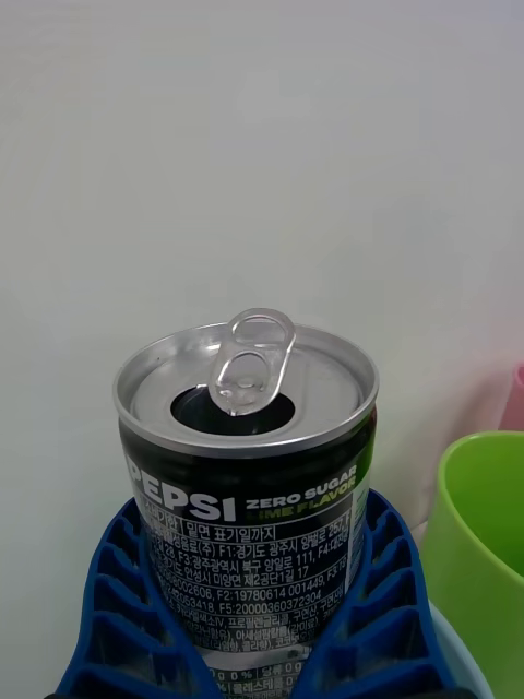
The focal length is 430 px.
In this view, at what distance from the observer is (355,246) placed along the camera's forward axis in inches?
11.21

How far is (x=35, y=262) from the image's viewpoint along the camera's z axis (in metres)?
0.193

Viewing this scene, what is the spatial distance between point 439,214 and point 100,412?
270 mm

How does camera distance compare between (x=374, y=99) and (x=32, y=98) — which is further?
(x=374, y=99)

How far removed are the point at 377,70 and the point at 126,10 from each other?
0.142 meters

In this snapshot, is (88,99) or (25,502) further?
(25,502)

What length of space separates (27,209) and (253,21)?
0.451ft

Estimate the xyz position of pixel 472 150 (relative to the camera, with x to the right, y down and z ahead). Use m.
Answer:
(0.153, -0.145, 0.306)

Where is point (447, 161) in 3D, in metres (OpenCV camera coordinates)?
(0.131, -0.133, 0.298)

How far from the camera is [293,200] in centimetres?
24.8

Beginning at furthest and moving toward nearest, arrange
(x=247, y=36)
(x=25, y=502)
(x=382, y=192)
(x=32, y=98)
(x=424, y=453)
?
(x=424, y=453) → (x=382, y=192) → (x=25, y=502) → (x=247, y=36) → (x=32, y=98)

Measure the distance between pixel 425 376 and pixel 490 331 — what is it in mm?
90

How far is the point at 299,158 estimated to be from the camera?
0.240 metres

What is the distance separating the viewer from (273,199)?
241 millimetres

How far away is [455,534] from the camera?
24.8cm

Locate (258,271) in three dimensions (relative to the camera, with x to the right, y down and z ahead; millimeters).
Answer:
(-1, -47, 254)

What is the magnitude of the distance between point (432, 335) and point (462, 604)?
20.3cm

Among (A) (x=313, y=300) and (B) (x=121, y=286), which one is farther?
(A) (x=313, y=300)

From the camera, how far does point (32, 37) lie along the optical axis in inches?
6.44

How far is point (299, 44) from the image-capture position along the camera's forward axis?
0.711 ft

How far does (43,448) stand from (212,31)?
22.2 cm

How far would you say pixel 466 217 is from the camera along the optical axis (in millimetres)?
331

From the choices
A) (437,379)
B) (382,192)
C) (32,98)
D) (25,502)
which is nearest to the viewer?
(32,98)
